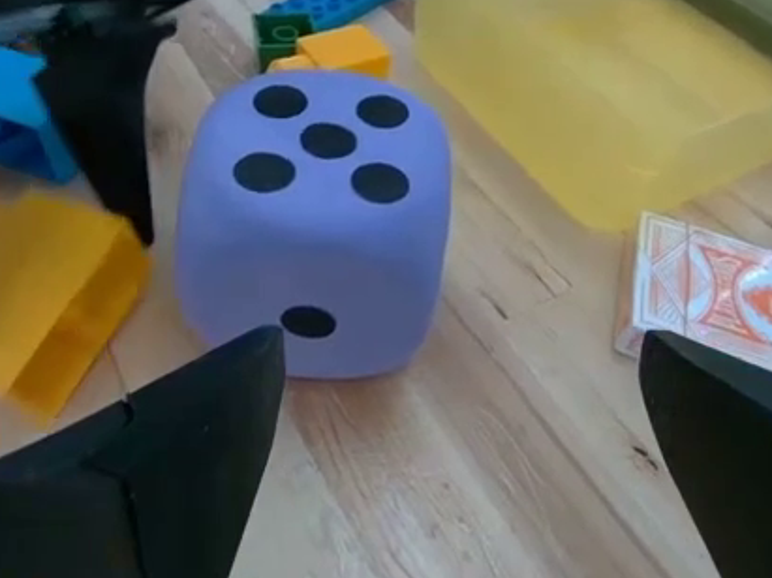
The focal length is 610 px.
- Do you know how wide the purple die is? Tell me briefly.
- Maybe 7.5 cm.
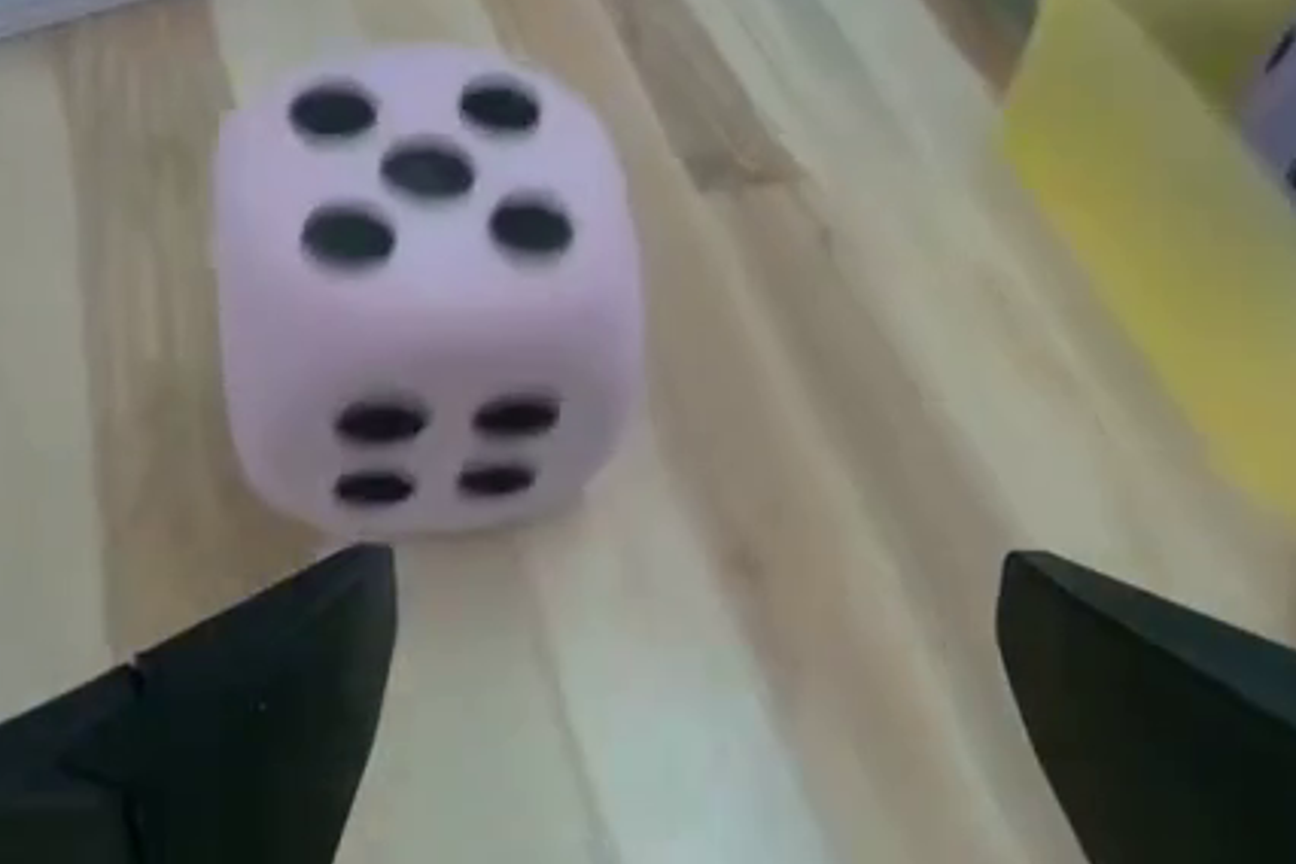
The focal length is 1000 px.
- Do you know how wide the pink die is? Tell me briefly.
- Maybe 7.7 cm.
